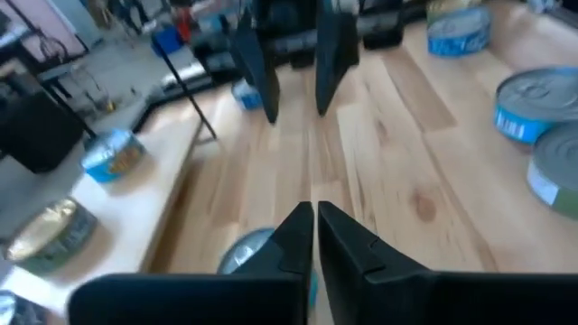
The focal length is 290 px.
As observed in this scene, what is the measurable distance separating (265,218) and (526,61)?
37.3 centimetres

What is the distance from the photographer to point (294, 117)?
1.486 feet

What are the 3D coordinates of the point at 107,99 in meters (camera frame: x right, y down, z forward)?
(-2.425, -0.871, 3.853)

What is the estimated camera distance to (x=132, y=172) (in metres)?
0.413

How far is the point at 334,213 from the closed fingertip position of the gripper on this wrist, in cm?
1.7

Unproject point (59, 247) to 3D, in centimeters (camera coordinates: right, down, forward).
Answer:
(-25.1, 8.9, 31.3)

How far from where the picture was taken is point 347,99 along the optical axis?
0.438 meters

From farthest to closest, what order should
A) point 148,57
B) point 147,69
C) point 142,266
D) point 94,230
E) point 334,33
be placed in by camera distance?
point 148,57 → point 147,69 → point 94,230 → point 142,266 → point 334,33

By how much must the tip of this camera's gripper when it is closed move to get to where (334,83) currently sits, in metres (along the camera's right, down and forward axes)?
(0.023, -0.081, 0.112)

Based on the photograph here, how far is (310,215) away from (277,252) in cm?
2.6

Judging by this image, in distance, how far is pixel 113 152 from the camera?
405 millimetres

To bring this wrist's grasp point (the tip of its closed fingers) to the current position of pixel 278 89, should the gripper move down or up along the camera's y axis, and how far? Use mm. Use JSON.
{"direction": "up", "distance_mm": 85}

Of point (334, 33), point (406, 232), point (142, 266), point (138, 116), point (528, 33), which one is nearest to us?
point (334, 33)

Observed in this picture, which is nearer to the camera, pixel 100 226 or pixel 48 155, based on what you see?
pixel 100 226

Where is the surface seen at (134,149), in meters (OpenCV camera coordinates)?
(-0.230, -0.023, 0.428)

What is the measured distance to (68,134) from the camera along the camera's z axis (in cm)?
318.3

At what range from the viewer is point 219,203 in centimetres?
37.2

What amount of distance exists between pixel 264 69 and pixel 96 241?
0.908 ft

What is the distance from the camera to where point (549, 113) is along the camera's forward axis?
0.257 metres

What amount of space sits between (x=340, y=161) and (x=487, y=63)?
0.241m

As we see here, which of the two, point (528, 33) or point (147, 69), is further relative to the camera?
point (147, 69)

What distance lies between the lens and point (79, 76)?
4.301 meters

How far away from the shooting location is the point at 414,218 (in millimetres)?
265

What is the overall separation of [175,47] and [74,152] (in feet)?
6.506

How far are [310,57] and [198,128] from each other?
0.784ft

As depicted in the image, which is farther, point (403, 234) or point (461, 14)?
point (461, 14)

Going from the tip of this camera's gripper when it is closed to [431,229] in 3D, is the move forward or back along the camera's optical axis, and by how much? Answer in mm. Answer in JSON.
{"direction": "forward", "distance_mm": 143}
